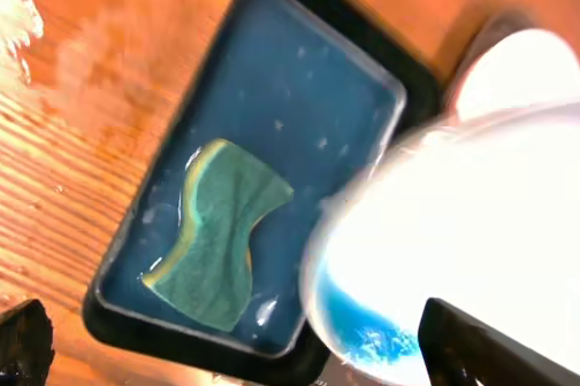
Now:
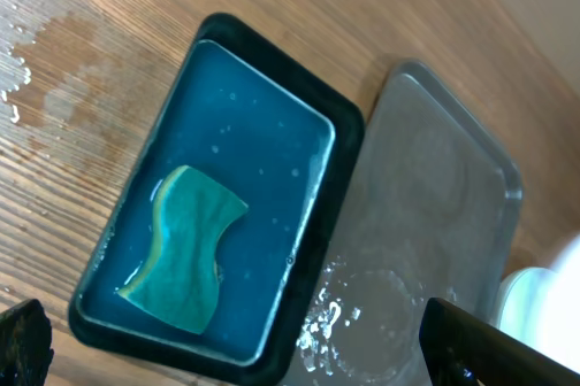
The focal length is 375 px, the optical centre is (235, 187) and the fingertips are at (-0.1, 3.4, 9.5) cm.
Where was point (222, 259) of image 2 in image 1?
[258, 249]
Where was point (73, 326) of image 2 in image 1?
[87, 319]
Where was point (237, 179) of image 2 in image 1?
[282, 158]
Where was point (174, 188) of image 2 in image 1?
[209, 169]
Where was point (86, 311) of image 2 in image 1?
[106, 297]
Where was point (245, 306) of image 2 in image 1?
[280, 298]
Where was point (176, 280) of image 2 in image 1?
[206, 273]
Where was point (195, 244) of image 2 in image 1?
[229, 234]
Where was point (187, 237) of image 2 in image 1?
[221, 227]
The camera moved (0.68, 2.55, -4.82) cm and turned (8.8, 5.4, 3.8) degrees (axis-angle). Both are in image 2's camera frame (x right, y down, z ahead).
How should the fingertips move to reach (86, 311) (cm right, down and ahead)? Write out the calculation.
Match in image 1: (106, 297)
Lens distortion: small
Without the rotation = (106, 297) rotated by (-8.8, -5.4, -3.8) degrees = (66, 380)
Shift in y = 380 - 311 = 69 px
Pixels from centre = 380 - 187 = 193 px
Depth = (focal length × move down - pixels from centre × move ahead) / shift = (375 × 2.55 - 193 × (-4.82)) / 69 = (956.25 - (-930.26)) / 69 = 1886.51 / 69 = 27.3 cm
Right of the camera = (x - centre x) × depth / focal length = (86 - 235) × 27.3 / 375 = -10.8 cm
Down from the camera = (y - centre y) × depth / focal length = (311 - 187) × 27.3 / 375 = 9.0 cm
Offset = (right, down, depth) - fingertips = (-10.8, 9.0, 27.3) - (-0.1, 3.4, 9.5) = (-10.7, 5.6, 17.8) cm
Between the fingers? no
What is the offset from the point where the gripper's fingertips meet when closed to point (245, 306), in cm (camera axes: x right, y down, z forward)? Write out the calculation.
Match in image 1: (280, 298)
Lens distortion: small
Without the rotation = (280, 298) rotated by (-8.8, -5.4, -3.8) degrees = (256, 361)
Shift in y = 361 - 306 = 55 px
Pixels from centre = 361 - 187 = 174 px
Depth = (focal length × move down - pixels from centre × move ahead) / shift = (375 × 2.55 - 174 × (-4.82)) / 55 = (956.25 - (-838.68)) / 55 = 1794.93 / 55 = 32.6 cm
Right of the camera = (x - centre x) × depth / focal length = (245 - 235) × 32.6 / 375 = 0.9 cm
Down from the camera = (y - centre y) × depth / focal length = (306 - 187) × 32.6 / 375 = 10.3 cm
Offset = (right, down, depth) - fingertips = (0.9, 10.3, 32.6) - (-0.1, 3.4, 9.5) = (1.0, 6.9, 23.1) cm
Between the fingers? no
